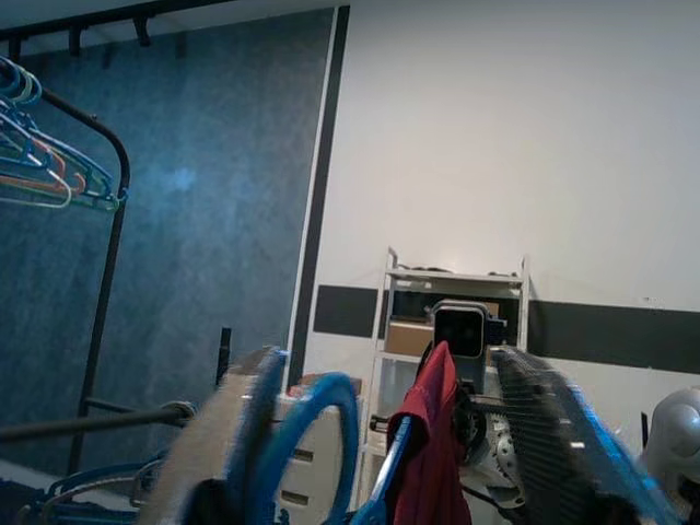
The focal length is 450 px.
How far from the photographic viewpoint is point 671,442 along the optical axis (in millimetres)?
344

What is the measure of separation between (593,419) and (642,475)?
1.0 centimetres

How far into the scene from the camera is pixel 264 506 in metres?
0.073

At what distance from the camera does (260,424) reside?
0.077 metres

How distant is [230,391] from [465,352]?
0.936ft

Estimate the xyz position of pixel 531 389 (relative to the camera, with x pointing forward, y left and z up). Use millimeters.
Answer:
(88, -35, -26)

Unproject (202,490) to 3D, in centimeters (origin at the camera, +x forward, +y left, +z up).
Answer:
(6.4, 2.2, -3.3)

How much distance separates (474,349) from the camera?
0.342m

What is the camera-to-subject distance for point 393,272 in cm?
160.9

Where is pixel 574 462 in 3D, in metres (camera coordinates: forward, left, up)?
(0.071, -0.035, -0.032)

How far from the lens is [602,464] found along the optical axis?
6.9 centimetres

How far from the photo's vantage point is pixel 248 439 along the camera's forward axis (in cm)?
7.3

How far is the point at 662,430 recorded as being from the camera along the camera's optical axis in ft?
1.166

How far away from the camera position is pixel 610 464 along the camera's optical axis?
0.068 metres
